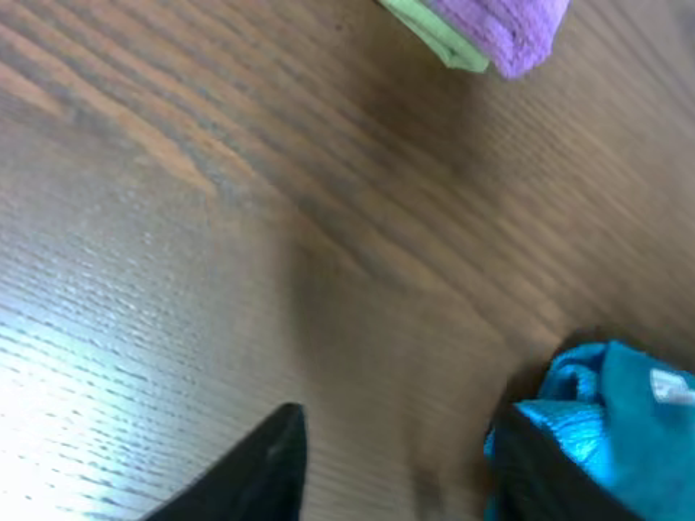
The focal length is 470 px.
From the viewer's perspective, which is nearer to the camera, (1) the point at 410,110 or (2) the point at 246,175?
(2) the point at 246,175

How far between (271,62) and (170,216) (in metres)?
0.080

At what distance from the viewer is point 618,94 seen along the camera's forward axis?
0.879 feet

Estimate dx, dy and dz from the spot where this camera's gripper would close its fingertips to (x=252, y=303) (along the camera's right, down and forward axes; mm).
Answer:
(-49, -15, 113)

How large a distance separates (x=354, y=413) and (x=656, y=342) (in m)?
0.199

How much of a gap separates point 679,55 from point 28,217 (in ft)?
1.206

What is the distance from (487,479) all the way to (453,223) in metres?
0.135

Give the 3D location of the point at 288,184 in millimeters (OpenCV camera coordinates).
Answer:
(-25, -34, 213)

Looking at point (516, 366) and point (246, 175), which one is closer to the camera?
point (246, 175)

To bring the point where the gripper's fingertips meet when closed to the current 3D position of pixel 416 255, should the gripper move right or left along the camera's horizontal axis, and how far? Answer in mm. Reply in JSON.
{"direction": "right", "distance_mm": 25}

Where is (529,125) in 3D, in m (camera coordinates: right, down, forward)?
(0.100, -0.074, 0.249)

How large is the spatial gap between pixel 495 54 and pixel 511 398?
17.3 centimetres

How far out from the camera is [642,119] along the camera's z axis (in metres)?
0.273

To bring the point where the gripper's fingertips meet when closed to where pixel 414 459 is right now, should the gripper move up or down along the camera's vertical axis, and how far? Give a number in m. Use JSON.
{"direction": "down", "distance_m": 0.064}

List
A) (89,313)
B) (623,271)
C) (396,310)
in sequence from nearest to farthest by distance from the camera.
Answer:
(89,313) → (396,310) → (623,271)

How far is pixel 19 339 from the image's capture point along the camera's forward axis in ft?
0.607

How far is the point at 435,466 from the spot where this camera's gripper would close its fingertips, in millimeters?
157

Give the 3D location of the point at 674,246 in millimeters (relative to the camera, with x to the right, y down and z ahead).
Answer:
(209, -9, 280)

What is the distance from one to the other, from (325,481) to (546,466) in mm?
171

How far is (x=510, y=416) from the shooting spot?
3.28 inches

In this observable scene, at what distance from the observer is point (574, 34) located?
25.9cm

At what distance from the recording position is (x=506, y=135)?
245 mm

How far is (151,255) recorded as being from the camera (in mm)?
197

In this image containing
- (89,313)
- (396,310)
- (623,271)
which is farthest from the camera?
(623,271)

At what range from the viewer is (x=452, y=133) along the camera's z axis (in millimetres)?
236

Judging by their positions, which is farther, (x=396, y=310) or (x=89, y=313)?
(x=396, y=310)

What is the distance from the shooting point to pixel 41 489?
7.33 inches
